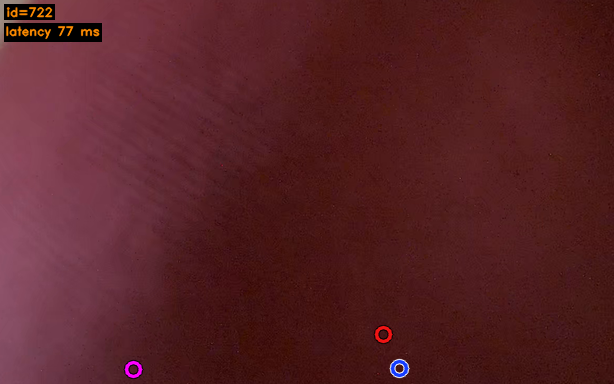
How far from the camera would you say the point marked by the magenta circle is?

The estimated depth of the point marked by the magenta circle from the camera is 5.3 cm.

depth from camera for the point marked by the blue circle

In camera coordinates, the point marked by the blue circle has a depth of 6.4 cm.

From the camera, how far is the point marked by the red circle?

Seen from the camera, the point marked by the red circle lies at a depth of 6.3 cm.

